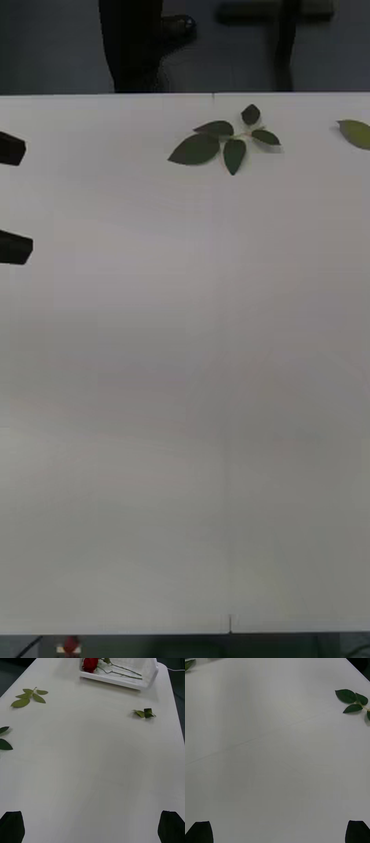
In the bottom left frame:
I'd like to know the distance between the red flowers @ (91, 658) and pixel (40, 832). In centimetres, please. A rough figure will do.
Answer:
71
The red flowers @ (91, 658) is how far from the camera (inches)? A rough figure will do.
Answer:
27
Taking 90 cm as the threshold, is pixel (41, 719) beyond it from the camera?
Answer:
No.
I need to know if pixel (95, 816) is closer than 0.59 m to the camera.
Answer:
Yes.
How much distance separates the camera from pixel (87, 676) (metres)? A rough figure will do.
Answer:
0.68
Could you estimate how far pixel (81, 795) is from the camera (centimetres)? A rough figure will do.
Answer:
42
